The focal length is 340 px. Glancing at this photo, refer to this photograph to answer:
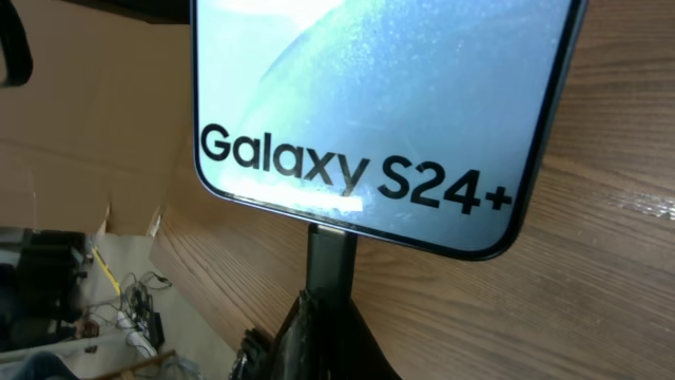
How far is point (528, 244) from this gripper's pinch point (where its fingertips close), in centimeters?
31.4

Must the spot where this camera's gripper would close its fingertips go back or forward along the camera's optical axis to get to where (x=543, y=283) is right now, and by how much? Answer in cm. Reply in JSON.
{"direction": "forward", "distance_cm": 23.2}

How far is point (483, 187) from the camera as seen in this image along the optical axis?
2.47 inches

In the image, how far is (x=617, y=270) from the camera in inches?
11.66

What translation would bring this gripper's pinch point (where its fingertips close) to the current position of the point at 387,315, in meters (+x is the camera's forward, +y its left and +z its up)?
(0.324, -0.065, -0.120)

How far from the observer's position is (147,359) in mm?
2039

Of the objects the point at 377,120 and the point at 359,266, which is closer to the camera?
the point at 377,120

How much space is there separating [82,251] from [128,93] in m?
3.393

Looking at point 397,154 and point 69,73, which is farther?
point 69,73

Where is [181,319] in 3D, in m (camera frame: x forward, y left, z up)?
(2.063, 0.925, -0.791)

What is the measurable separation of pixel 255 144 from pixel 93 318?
3573mm

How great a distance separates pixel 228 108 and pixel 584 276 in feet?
1.175

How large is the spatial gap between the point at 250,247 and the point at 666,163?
1.767 feet

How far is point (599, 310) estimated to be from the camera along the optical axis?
299mm

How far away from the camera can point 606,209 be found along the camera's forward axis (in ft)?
1.009

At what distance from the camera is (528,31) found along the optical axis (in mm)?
55

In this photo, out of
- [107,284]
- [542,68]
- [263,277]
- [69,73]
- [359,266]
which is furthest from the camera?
[107,284]

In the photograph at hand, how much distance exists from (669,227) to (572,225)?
2.59 inches

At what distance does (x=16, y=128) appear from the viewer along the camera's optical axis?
1.937 ft

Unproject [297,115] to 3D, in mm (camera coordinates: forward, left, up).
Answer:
(69, 7, 15)

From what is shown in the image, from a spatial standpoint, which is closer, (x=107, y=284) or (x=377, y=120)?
(x=377, y=120)

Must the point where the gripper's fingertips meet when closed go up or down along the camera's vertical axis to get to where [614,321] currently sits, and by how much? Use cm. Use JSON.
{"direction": "down", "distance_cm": 7.9}

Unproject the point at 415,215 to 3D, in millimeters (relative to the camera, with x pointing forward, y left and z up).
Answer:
(67, -16, -5)

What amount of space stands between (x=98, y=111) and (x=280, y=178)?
75.5 centimetres

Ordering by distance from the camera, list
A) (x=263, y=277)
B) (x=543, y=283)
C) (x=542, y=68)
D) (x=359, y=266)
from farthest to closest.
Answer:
(x=263, y=277)
(x=359, y=266)
(x=543, y=283)
(x=542, y=68)

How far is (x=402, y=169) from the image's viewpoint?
0.066 meters

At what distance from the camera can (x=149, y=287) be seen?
238.1 cm
